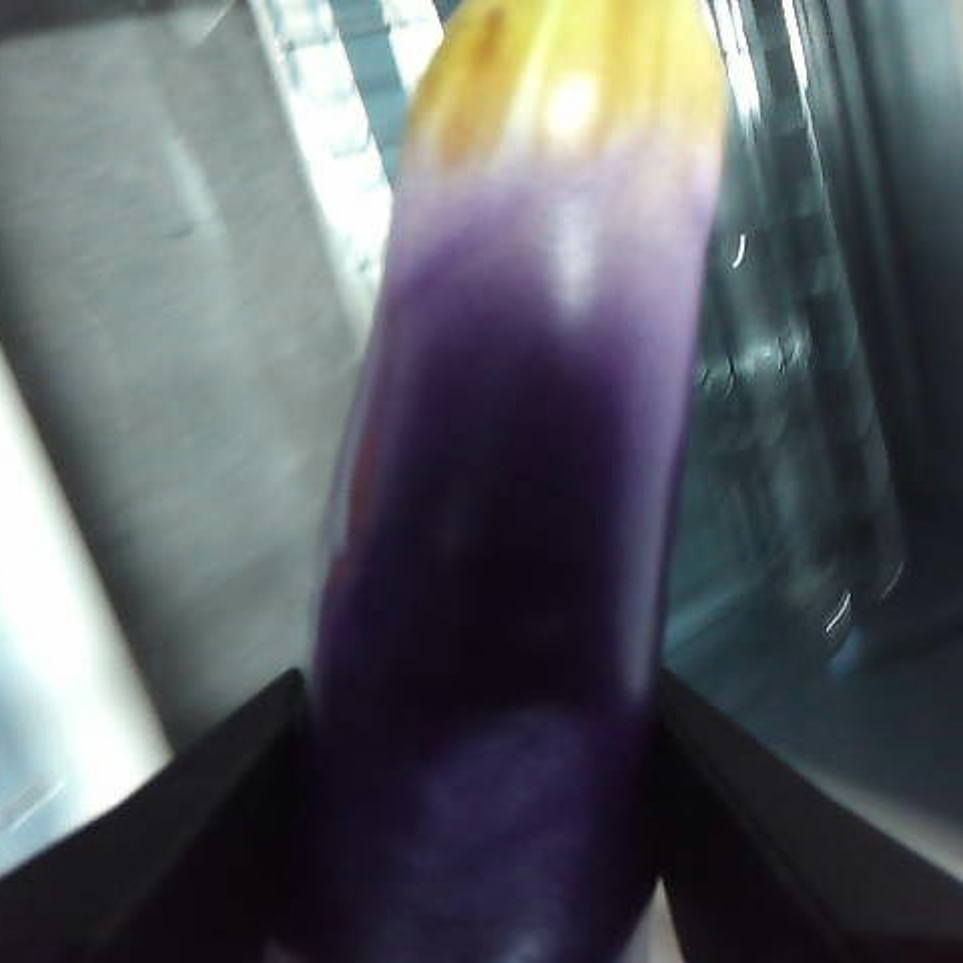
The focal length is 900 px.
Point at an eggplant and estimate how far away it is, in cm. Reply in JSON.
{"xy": [484, 671], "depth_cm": 8.7}
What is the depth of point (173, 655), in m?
0.260
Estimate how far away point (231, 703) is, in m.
0.270
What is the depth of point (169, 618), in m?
0.259
